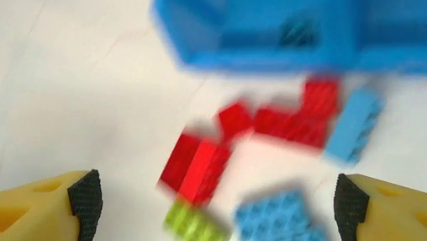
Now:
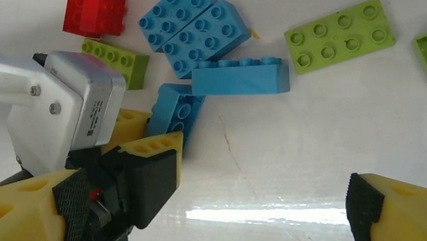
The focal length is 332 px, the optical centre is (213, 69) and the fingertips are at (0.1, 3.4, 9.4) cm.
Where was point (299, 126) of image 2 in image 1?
out of view
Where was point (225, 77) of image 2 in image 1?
out of view
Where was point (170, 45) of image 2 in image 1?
out of view
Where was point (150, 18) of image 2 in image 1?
[245, 212]
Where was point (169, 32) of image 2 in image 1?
[262, 233]
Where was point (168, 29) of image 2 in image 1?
[262, 230]
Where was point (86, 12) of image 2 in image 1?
[188, 184]
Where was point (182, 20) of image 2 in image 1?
[278, 229]
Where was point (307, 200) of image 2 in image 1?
out of view
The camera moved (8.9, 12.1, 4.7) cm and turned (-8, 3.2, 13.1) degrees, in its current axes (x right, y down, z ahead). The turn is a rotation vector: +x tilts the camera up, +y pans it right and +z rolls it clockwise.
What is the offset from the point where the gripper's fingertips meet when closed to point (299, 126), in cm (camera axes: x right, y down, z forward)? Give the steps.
Match in image 1: out of view, so can't triangulate
Depth ≈ 23.4 cm
Right of the camera = (x - centre x) × depth / focal length = (299 - 213) × 23.4 / 332 = 6.1 cm
Down from the camera = (y - centre y) × depth / focal length = (126 - 69) × 23.4 / 332 = 4.0 cm
Offset = (right, down, depth) - fingertips = (6.1, 4.0, 23.4) - (0.1, 3.4, 9.4) = (6.0, 0.6, 14.0) cm
Between the fingers? no
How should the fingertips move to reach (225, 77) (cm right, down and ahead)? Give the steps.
Match in image 1: out of view, so can't triangulate
Depth ≈ 22.7 cm
Right of the camera = (x - centre x) × depth / focal length = (225 - 213) × 22.7 / 332 = 0.8 cm
Down from the camera = (y - centre y) × depth / focal length = (77 - 69) × 22.7 / 332 = 0.5 cm
Offset = (right, down, depth) - fingertips = (0.8, 0.5, 22.7) - (0.1, 3.4, 9.4) = (0.7, -2.9, 13.3) cm
Between the fingers? no
